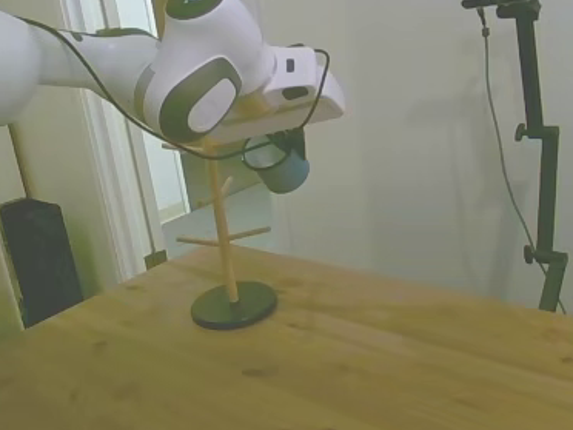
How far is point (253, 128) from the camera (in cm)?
84.5
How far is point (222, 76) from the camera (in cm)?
66.4
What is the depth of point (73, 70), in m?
0.669
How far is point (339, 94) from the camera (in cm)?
81.0
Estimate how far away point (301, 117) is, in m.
0.826
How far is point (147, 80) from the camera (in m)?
0.661
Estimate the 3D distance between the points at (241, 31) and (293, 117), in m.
0.182
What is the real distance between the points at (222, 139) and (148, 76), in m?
0.219
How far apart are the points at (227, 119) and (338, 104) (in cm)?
15.5
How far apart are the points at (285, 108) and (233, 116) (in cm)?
7.3
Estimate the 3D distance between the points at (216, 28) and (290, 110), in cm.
19.2
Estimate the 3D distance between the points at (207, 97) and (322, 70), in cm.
18.7
